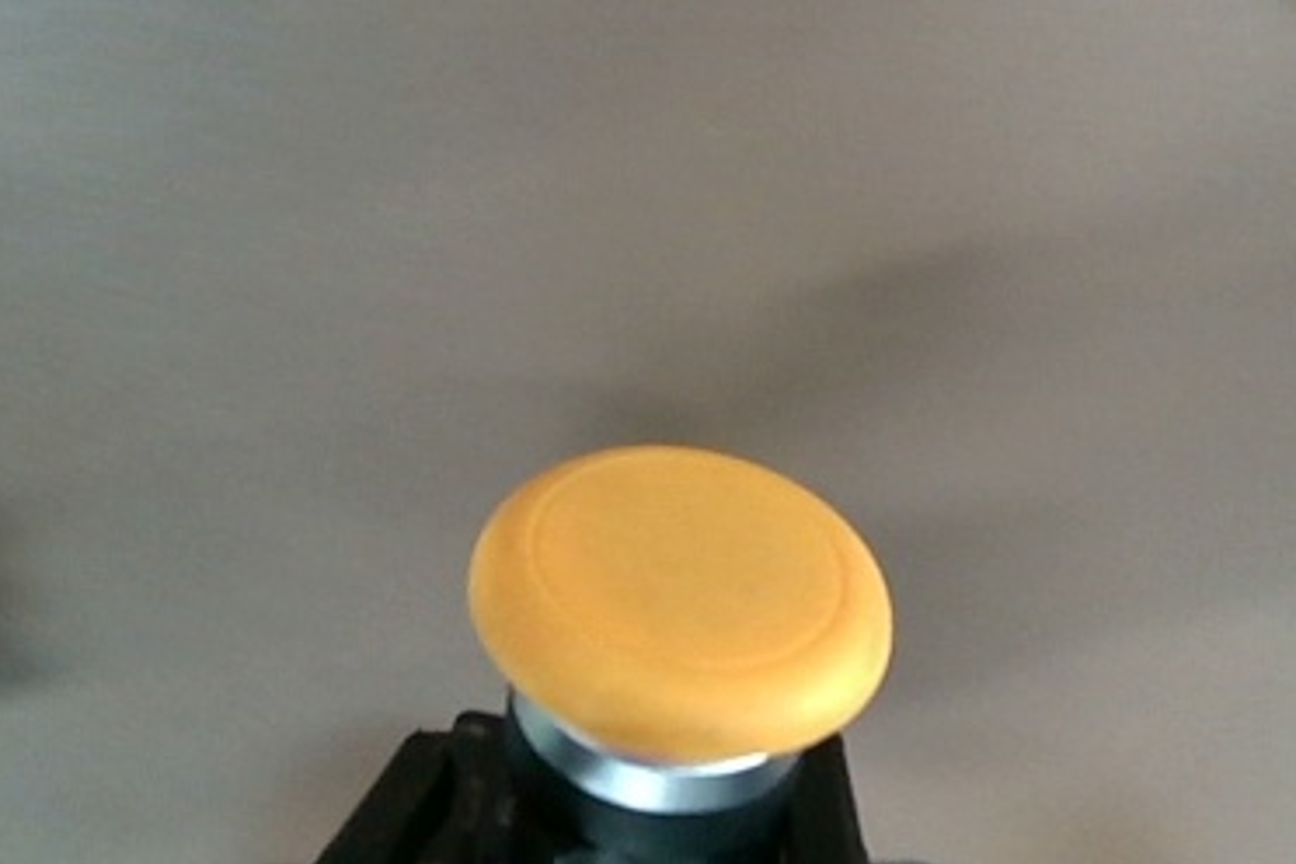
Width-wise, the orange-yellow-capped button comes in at 4.0 centimetres.
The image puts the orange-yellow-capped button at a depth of 12.8 centimetres.
